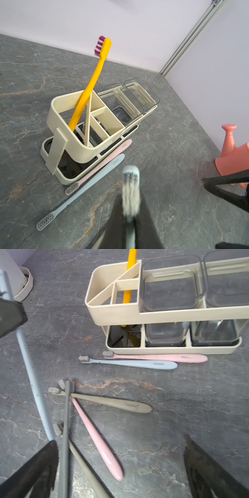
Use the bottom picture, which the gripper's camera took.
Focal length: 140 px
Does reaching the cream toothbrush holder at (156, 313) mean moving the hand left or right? right
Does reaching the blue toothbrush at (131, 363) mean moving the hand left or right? right
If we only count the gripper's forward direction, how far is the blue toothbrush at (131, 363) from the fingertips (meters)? roughly 0.175 m
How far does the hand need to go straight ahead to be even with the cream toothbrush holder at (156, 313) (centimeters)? roughly 12.6 cm
